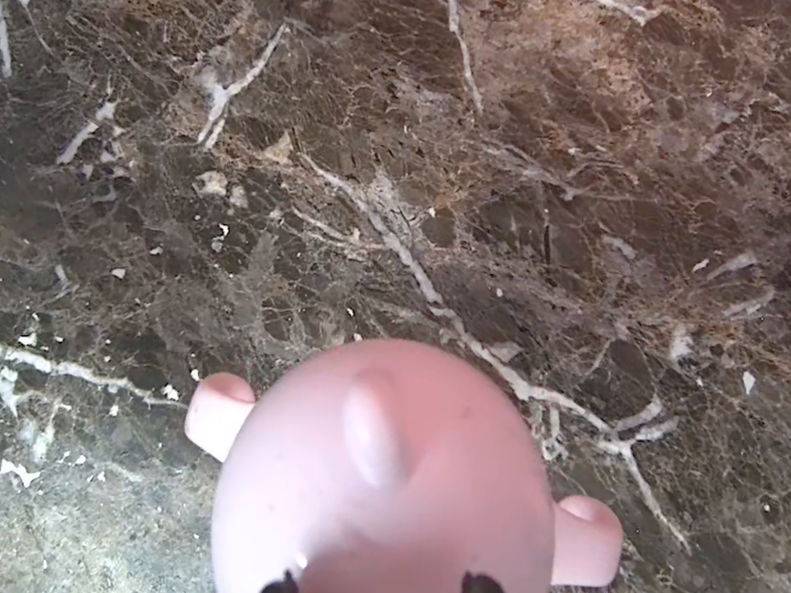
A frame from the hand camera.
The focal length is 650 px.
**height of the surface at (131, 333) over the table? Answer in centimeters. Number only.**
0.0

